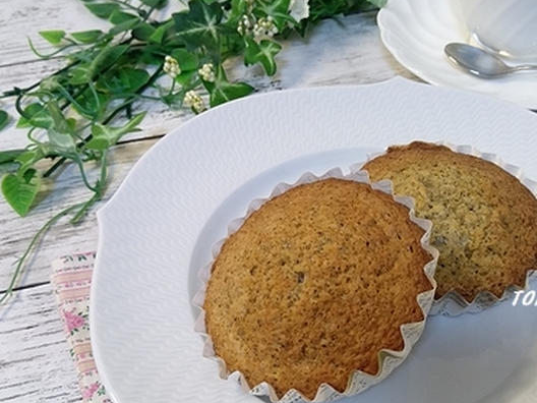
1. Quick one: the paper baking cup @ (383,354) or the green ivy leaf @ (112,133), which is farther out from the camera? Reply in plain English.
Probably the green ivy leaf.
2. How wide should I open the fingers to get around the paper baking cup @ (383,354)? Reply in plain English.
Best guess: 8.3 centimeters.
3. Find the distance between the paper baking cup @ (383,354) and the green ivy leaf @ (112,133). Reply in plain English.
About 18.4 centimeters.
